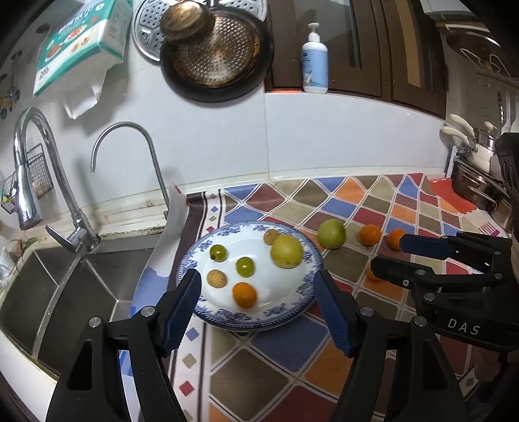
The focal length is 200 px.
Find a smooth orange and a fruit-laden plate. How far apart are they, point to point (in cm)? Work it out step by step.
Smooth orange: pixel (244, 293), depth ≈ 23.1 cm
Fruit-laden plate: pixel (285, 292), depth ≈ 25.5 cm
Offset across the image ≈ 5.5 cm
Depth offset = 25.5 − 23.1 = 2.4 cm
Total distance = √(offset across the image² + depth offset²) = √(5.5² + 2.4²) = 6.0 cm
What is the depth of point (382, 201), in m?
0.437
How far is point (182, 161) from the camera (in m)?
0.423
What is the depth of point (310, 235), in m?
0.356
